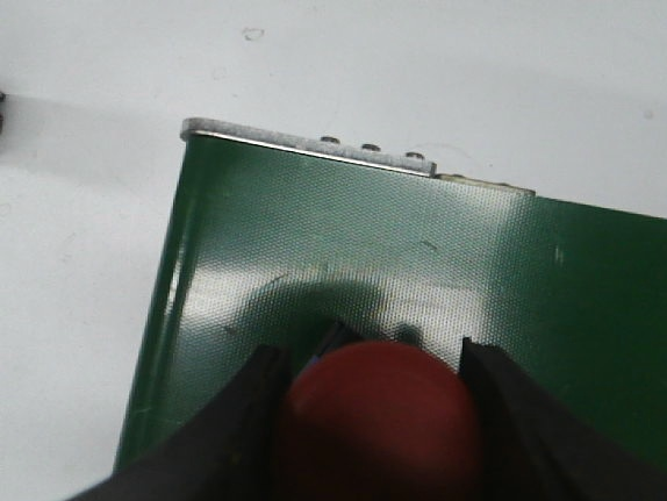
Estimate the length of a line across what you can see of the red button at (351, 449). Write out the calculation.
Physical size ≈ 3.8 cm
Endpoints: (272, 449), (480, 449)
Apparent size = 480 - 272 = 208 px
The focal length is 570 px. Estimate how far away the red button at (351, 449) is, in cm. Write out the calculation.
Distance = focal length · physical size / apparent size = 570 · 3.8 / 208 = 10.4 cm
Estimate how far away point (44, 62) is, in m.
0.246
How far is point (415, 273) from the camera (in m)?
0.175
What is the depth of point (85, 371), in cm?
23.2
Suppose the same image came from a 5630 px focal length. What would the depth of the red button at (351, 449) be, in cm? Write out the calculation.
Distance = focal length · physical size / apparent size = 5630 · 3.8 / 208 = 102.9 cm
